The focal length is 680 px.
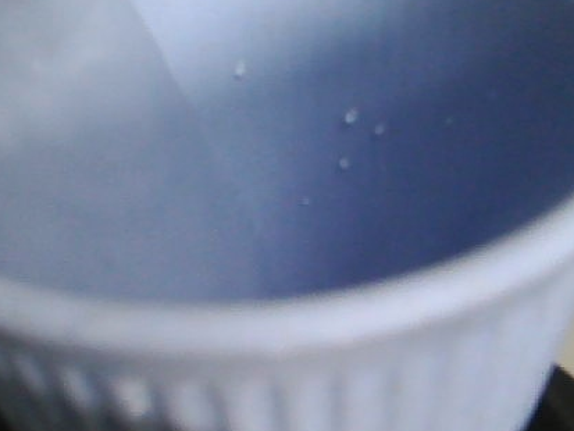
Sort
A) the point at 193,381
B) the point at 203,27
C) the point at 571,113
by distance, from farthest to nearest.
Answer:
the point at 203,27 > the point at 571,113 > the point at 193,381

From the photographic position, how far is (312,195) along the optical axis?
0.124 meters

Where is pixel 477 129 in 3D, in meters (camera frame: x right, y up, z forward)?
(0.027, 0.012, 0.096)

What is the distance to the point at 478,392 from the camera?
0.204ft

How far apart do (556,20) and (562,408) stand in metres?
0.044

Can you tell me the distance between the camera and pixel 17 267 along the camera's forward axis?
0.297 ft

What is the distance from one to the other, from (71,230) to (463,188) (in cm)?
5.9

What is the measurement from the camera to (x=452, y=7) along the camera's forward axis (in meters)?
0.092

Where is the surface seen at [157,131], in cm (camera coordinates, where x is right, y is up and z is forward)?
(-2.1, 1.4, 11.1)

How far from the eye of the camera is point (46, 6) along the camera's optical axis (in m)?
0.093

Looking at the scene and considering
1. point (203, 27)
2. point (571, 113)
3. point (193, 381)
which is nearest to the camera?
point (193, 381)

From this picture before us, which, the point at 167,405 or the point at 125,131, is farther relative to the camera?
the point at 125,131

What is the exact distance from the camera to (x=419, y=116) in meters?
0.104

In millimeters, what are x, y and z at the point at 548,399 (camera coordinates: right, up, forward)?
(30, -21, 80)

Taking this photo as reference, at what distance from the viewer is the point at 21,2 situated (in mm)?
90

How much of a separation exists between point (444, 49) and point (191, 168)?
0.047 m

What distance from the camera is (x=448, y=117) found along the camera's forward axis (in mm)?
100

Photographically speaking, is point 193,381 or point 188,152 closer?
point 193,381

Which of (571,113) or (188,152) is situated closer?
(571,113)

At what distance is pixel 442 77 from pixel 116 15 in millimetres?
49

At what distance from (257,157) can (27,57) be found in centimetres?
4.3

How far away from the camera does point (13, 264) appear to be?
8.9 centimetres
